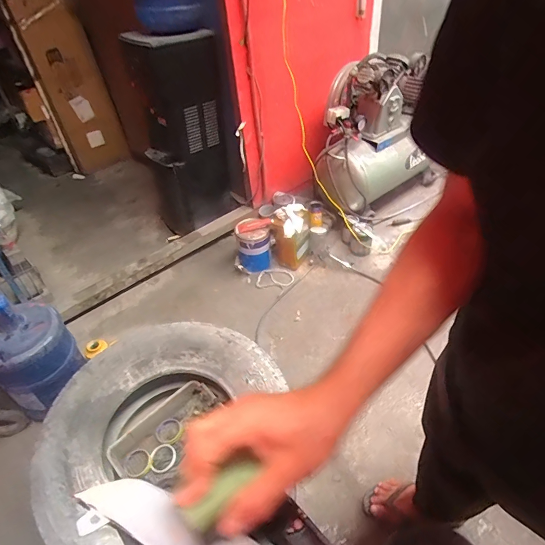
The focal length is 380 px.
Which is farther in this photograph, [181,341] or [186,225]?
[186,225]

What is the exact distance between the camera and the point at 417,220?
213.9 cm

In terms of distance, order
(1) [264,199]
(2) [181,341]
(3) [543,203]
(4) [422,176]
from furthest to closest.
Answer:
1. (4) [422,176]
2. (1) [264,199]
3. (2) [181,341]
4. (3) [543,203]

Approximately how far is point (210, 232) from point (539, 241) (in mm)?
1775

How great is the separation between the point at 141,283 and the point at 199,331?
663 mm

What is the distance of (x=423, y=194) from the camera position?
7.704 ft

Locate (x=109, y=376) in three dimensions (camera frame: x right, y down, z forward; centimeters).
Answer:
(-53.4, 34.1, 124.4)

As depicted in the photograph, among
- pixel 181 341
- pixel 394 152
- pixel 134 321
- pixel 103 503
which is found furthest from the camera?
pixel 394 152

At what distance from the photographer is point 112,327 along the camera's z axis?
1.669m

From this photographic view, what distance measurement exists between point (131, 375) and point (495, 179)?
4.008 feet

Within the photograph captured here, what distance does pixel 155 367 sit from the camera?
127.9 centimetres

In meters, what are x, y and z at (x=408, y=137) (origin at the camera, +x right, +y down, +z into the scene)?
(0.692, -0.689, 1.935)

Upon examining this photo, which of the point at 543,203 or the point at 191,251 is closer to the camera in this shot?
the point at 543,203

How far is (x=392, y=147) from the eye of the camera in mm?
1913

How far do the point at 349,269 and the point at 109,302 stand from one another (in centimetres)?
115.0

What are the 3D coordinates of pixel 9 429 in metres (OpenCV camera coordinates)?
(-0.933, 0.557, 1.345)

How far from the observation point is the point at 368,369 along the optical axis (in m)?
0.353

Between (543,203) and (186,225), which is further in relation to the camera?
(186,225)

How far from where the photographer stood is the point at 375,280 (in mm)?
1759

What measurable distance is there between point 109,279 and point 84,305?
0.510 feet

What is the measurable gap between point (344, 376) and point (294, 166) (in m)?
1.932

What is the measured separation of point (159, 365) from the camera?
1282mm

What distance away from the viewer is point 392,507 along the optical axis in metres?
1.084
